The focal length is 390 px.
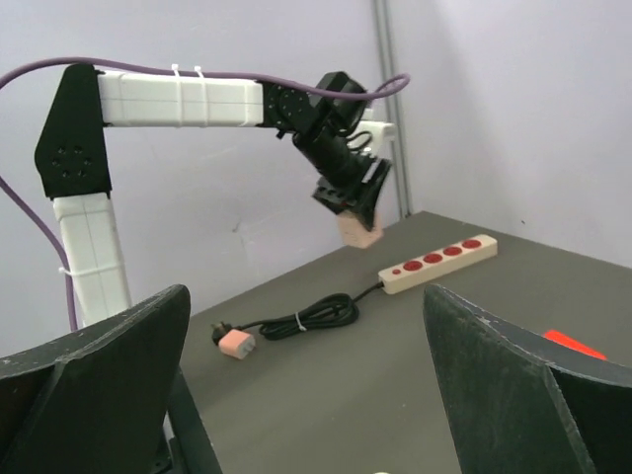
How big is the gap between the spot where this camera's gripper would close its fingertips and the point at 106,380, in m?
0.076

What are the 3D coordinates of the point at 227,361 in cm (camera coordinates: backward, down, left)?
(-63.8, 20.1, 14.6)

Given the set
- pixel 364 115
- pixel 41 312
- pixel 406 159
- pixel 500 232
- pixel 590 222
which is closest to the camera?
pixel 364 115

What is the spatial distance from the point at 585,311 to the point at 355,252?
1.509ft

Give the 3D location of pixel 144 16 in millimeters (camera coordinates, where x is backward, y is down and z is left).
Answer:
(-679, -397, 304)

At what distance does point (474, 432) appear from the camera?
10.3 cm

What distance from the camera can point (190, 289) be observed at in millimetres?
853

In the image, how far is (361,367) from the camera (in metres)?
0.565

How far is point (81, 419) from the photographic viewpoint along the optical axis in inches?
3.13

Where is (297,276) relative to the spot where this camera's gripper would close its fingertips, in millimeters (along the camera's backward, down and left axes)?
(-699, 60, 36)

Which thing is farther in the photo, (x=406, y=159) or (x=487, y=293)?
(x=406, y=159)

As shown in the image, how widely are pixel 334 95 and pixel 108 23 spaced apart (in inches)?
17.52

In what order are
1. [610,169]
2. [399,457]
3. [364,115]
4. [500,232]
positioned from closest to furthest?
[399,457] < [364,115] < [610,169] < [500,232]

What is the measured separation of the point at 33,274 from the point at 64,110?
46.7cm

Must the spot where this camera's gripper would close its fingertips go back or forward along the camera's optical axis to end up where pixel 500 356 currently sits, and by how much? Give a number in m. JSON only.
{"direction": "back", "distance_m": 0.060}

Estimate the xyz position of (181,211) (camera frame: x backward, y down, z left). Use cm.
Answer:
(-80.0, -5.9, 27.9)

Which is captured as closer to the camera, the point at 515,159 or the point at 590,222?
the point at 590,222

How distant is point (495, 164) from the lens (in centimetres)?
80.1

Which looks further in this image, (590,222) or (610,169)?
(590,222)

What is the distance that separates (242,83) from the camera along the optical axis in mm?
455

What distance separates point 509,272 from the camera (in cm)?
70.4

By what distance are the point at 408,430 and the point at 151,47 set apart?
745 mm

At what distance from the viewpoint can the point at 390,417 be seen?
47.9 centimetres

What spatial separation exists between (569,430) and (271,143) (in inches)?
33.04

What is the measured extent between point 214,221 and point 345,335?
0.389 meters

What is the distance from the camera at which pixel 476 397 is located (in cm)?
10.2

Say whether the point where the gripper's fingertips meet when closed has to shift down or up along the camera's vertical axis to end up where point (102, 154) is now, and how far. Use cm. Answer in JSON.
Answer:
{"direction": "up", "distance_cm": 10.8}
